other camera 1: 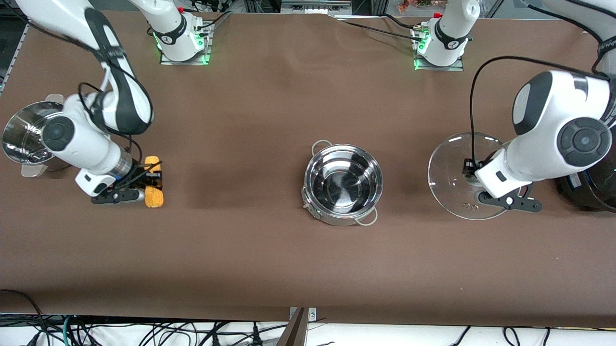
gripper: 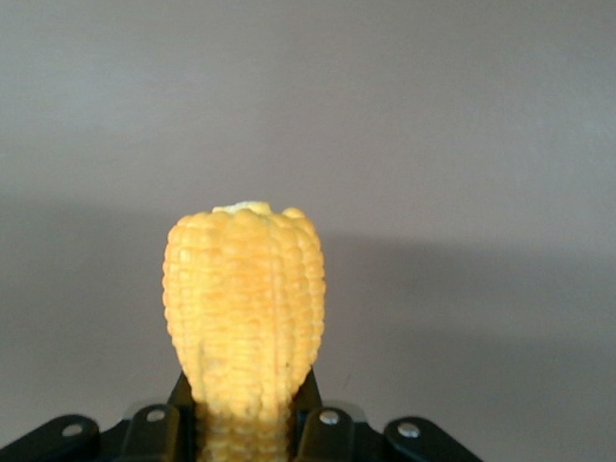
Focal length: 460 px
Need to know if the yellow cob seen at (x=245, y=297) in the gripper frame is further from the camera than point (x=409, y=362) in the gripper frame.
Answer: no
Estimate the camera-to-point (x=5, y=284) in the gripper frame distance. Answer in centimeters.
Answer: 30.2 centimetres
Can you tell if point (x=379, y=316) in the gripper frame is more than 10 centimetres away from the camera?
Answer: yes
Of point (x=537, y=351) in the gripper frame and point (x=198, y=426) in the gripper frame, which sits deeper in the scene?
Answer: point (x=537, y=351) in the gripper frame
